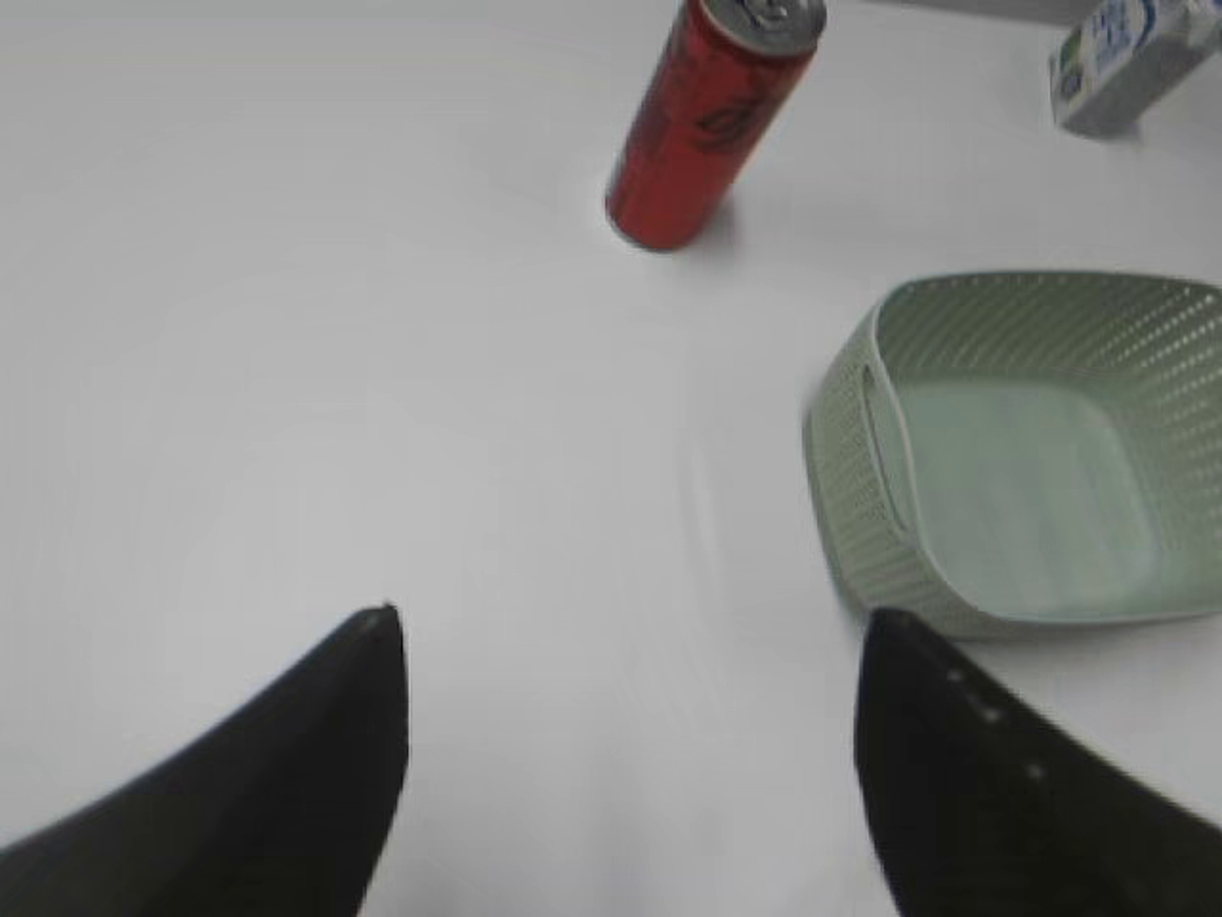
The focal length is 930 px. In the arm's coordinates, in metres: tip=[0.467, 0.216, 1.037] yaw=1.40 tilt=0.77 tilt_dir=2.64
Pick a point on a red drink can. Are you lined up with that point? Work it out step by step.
Red drink can: pixel (736, 56)
Where the gripper would land if lowered vertically: (413, 750)
Offset right in the picture ≈ 0.086 m
Offset up in the picture ≈ 0.247 m
Picture right, in the arm's axes = (cos(yaw), sin(yaw)) = (cos(1.40), sin(1.40)) = (0.170, 0.985)
Picture up, in the arm's axes = (-sin(yaw), cos(yaw)) = (-0.985, 0.170)
Move = offset right × picture right + offset up × picture up = 0.086 × (0.170, 0.985) + 0.247 × (-0.985, 0.170) = (-0.229, 0.127) m
New position = tip + move = (0.467, 0.216) + (-0.229, 0.127) = (0.238, 0.343) m
Distance to move = √((-0.229)² + 0.127²) = 0.262 m
Lined up (within 0.02 m)? 0.262 ≥ 0.02, so no
